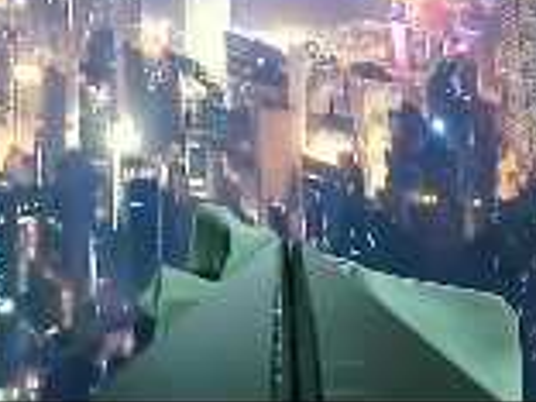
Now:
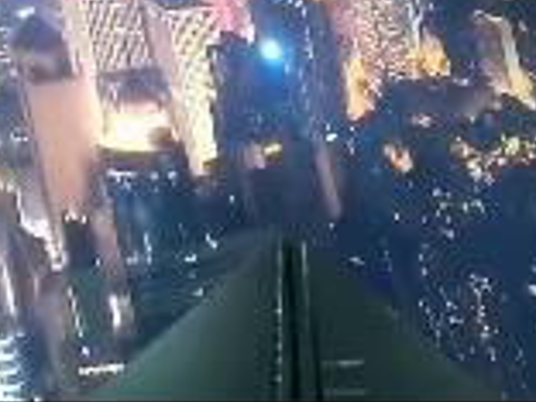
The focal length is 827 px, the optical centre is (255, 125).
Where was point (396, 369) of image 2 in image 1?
on the gripper
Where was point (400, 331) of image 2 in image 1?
on the gripper
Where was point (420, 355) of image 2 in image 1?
on the gripper
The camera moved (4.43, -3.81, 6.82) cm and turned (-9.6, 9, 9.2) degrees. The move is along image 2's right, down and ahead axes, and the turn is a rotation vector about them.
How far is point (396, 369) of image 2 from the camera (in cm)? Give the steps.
Same point in image 1: it moves with the camera, so can't triangulate
Depth ~ 11.0 cm
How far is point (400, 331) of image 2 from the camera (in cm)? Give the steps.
Same point in image 1: it moves with the camera, so can't triangulate
Depth ~ 12.4 cm
